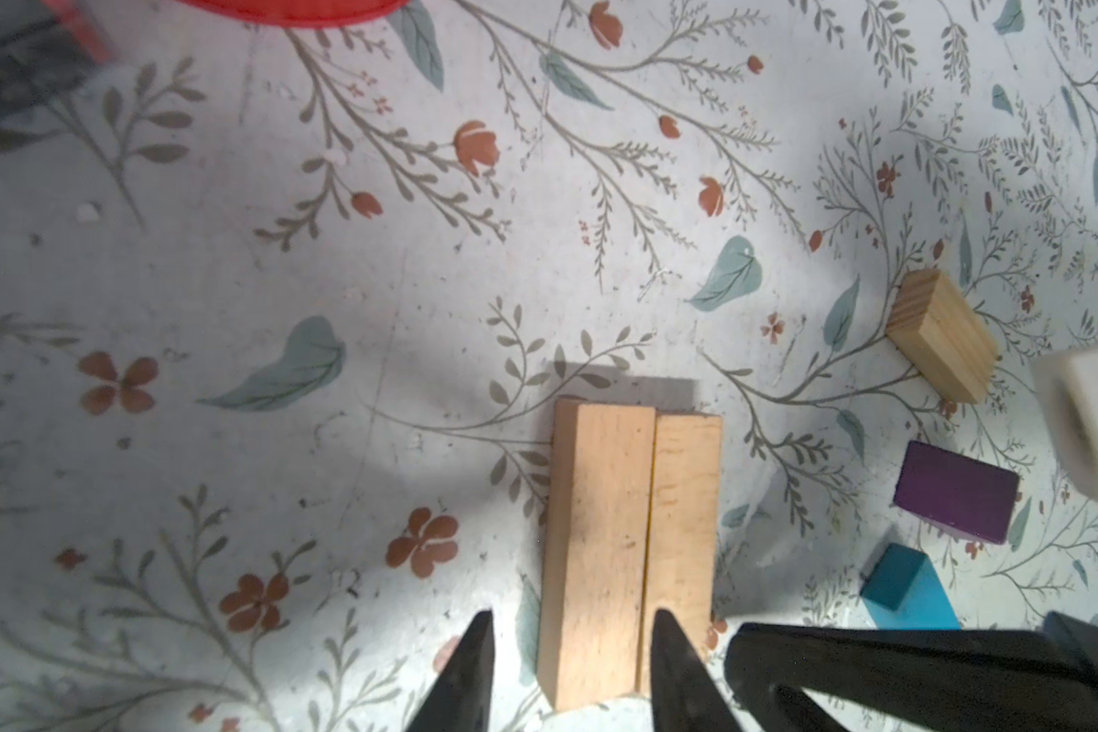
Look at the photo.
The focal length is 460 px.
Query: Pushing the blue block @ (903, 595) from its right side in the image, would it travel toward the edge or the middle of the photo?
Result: The middle
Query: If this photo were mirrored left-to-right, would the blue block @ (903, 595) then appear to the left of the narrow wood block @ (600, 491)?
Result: Yes
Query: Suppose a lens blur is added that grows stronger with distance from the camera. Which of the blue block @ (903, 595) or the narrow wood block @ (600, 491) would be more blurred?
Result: The blue block
